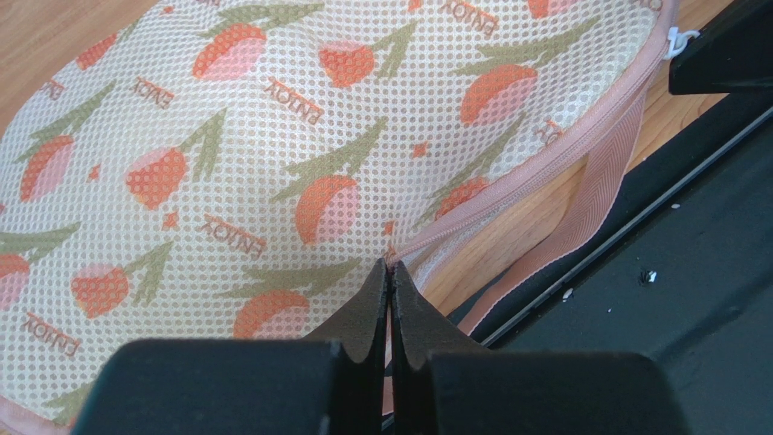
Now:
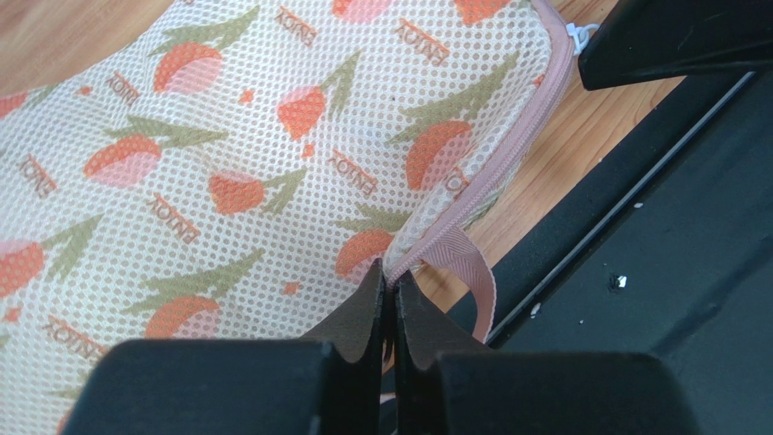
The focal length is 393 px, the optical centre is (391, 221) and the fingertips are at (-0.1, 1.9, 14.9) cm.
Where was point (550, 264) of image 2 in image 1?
[581, 255]
